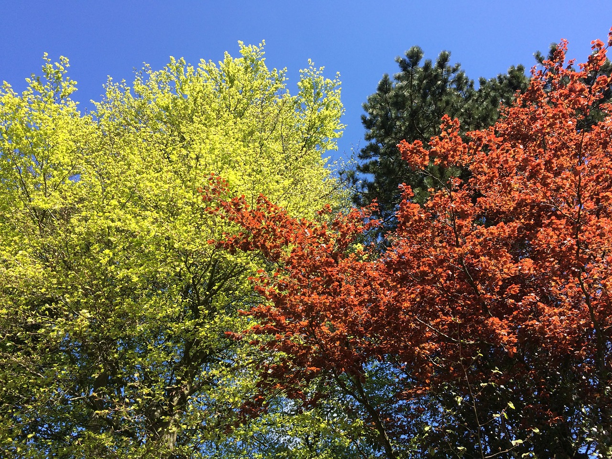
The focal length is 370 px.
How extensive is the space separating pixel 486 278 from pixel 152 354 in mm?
6065

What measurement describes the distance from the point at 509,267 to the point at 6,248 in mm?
8962

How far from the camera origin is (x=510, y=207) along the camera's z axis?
5980mm

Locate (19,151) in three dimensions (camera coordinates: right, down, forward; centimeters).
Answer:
(-666, -181, 854)

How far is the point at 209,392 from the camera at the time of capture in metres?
7.19

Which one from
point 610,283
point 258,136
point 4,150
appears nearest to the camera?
point 610,283

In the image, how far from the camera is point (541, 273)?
5102 millimetres

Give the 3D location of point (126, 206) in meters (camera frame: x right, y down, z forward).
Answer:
(-4.20, -0.53, 8.59)

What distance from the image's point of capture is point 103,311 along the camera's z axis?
7.61m

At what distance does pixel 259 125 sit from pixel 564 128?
385 inches

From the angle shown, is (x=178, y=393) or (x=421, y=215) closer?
(x=421, y=215)

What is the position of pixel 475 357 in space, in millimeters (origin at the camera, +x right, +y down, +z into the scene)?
(2141, 1620, 4648)

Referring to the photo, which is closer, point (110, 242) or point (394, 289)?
point (394, 289)

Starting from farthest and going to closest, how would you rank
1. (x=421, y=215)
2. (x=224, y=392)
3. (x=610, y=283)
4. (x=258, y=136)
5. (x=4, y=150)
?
1. (x=258, y=136)
2. (x=4, y=150)
3. (x=224, y=392)
4. (x=421, y=215)
5. (x=610, y=283)

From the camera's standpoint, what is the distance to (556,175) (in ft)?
19.2

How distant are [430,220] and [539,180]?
5.54 ft

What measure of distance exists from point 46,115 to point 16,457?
7008 mm

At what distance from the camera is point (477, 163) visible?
6.10m

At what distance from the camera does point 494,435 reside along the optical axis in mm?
5043

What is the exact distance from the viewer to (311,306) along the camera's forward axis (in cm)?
507

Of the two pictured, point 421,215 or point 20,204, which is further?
point 20,204

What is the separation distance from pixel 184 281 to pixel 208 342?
1605 millimetres

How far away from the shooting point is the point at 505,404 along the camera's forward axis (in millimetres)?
4973
